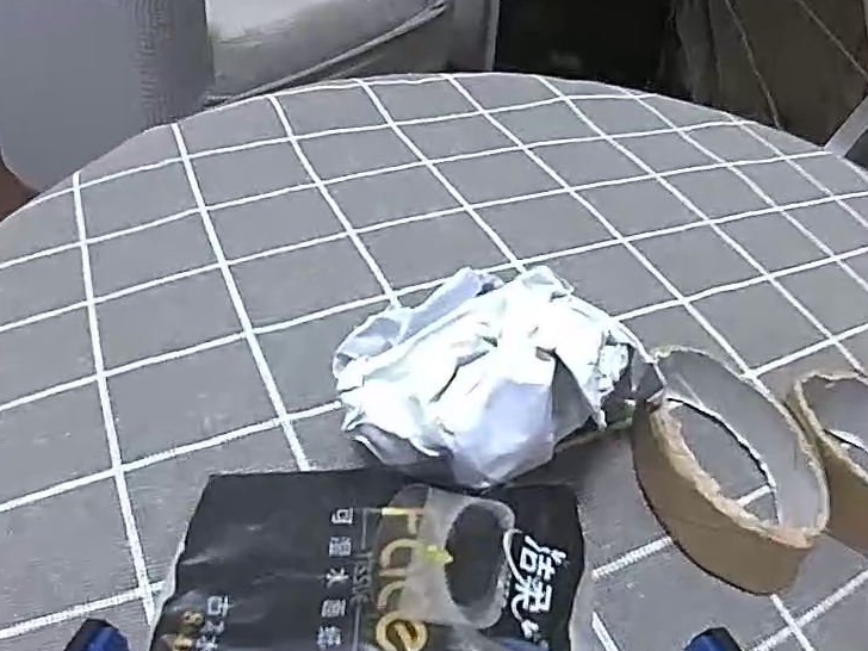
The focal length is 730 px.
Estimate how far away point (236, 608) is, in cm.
11.6
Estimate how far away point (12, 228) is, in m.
0.221
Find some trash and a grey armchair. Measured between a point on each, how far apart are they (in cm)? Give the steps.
Trash: pixel (462, 389), depth ≈ 12.9 cm
Grey armchair: pixel (97, 23), depth ≈ 65.6 cm
Gap in the image plane ≈ 54.7 cm
Depth gap = 65.6 - 12.9 = 52.7 cm
Straight-line distance = √(gap in the image plane² + depth gap²) = √(54.7² + 52.7²) = 76.0 cm
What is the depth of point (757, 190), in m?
0.256
